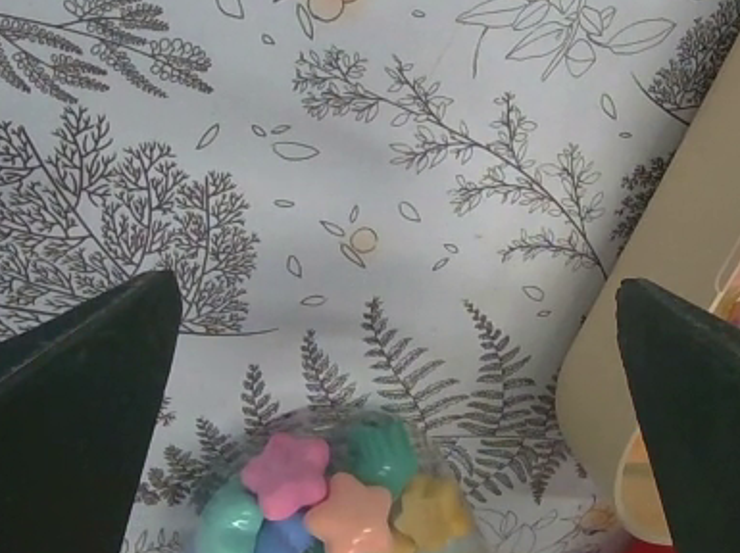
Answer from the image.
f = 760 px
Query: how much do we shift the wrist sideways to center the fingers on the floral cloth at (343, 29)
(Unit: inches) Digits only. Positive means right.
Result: -0.5
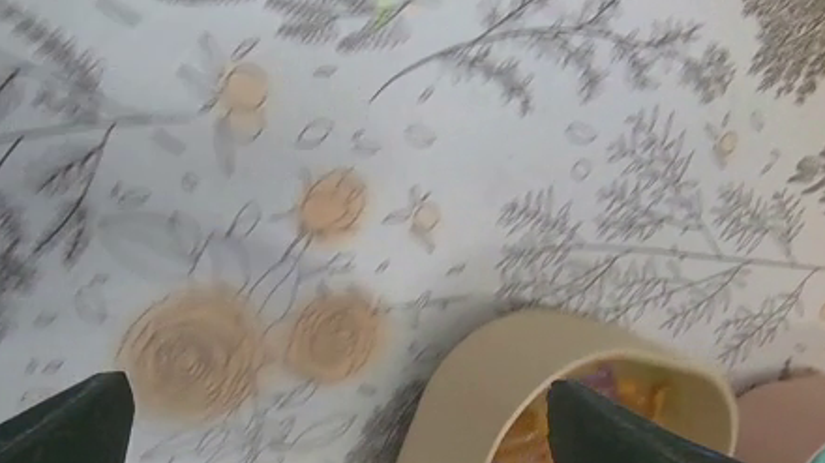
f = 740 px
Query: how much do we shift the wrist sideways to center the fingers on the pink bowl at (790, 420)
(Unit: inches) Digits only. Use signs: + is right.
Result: 6.6
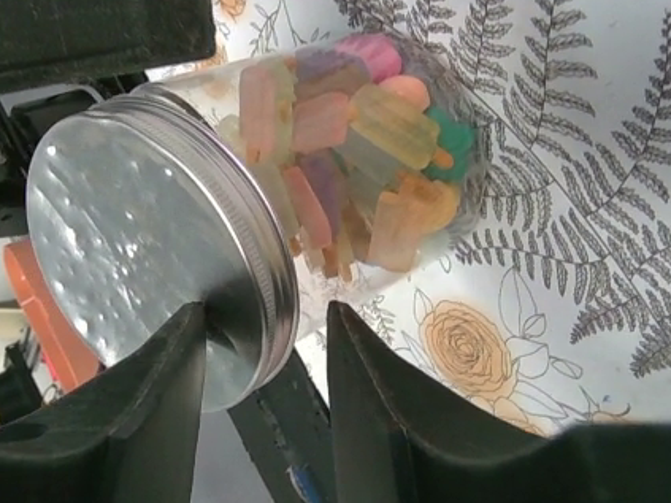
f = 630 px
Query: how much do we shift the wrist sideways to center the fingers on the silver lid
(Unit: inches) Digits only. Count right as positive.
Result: -1.1
